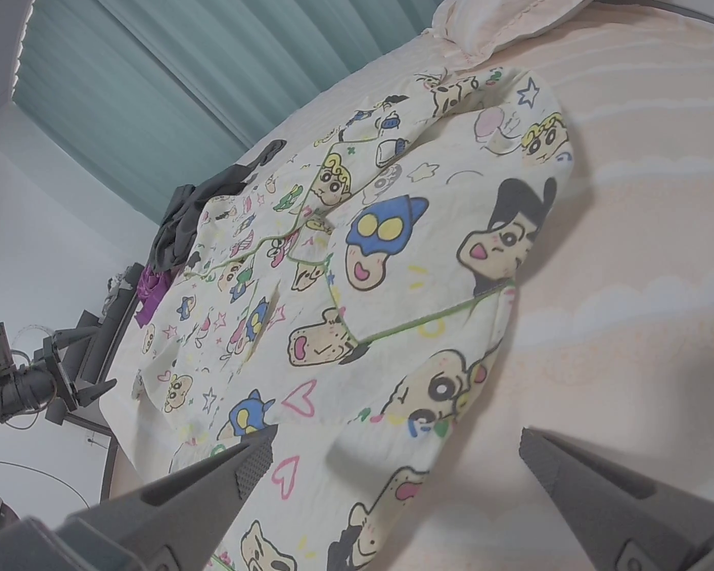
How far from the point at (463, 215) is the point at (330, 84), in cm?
approximately 164.1 cm
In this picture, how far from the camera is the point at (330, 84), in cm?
approximately 129.7 cm
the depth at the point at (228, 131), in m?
approximately 1.584 m
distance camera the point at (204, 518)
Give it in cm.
approximately 4.6 cm
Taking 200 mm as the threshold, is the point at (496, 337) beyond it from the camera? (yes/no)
no
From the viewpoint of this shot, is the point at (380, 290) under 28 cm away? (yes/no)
yes
